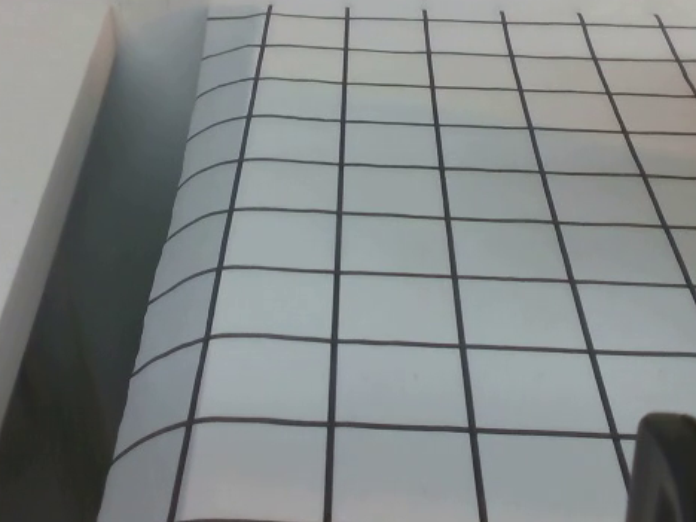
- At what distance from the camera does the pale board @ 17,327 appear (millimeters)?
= 346
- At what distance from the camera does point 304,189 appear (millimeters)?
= 400
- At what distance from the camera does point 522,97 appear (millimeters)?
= 464
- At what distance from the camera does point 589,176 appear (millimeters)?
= 412
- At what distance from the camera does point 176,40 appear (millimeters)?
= 560
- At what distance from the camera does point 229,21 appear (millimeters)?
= 521
